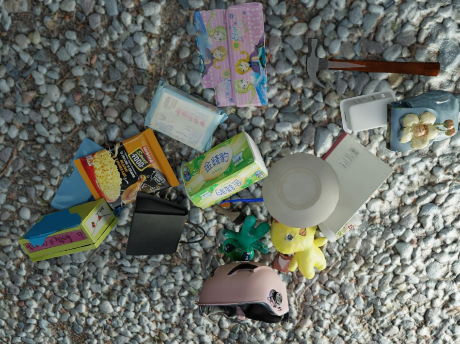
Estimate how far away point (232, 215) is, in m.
1.15
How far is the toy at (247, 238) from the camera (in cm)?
116.5
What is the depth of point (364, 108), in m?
1.02
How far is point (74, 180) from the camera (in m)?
1.15
